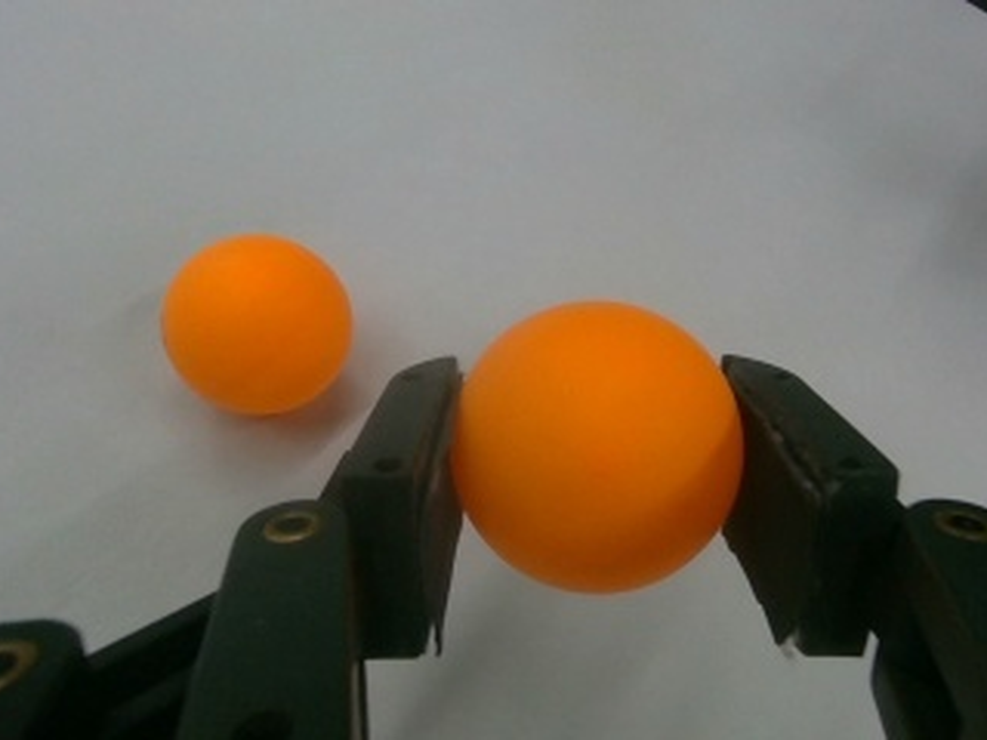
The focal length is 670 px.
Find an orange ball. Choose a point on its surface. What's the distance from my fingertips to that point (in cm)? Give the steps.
Where the fingertips would meet: at (581, 414), depth ≈ 11.4 cm
Orange ball: at (599, 423), depth ≈ 7.0 cm
Ahead = object depth - fingertip depth = 7.0 - 11.4 = -4.4 cm
Right of the fingertips ≈ -0.2 cm
Down from the fingertips ≈ -0.2 cm
Total distance = √(ahead² + right² + down²) = √((-4.4)² + (-0.2)² + (-0.2)²) = 4.4 cm
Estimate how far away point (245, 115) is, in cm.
21.2
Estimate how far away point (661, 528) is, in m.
0.07
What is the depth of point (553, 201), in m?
0.23
